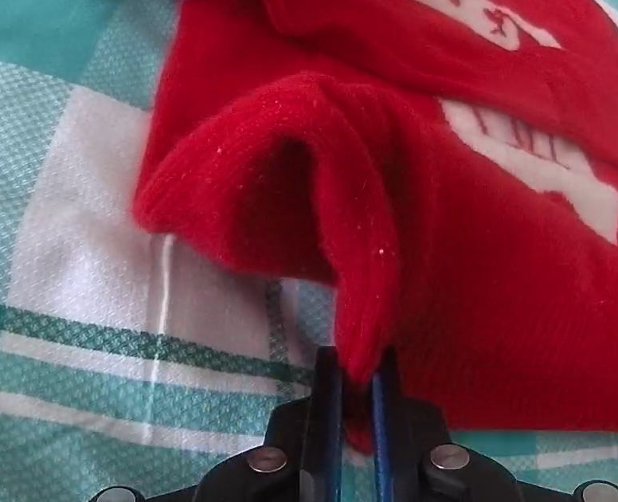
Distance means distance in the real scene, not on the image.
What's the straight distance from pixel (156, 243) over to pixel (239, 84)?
Roughly 6.7 cm

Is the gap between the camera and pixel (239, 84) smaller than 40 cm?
Yes

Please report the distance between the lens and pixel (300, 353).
Roughly 13.5 cm

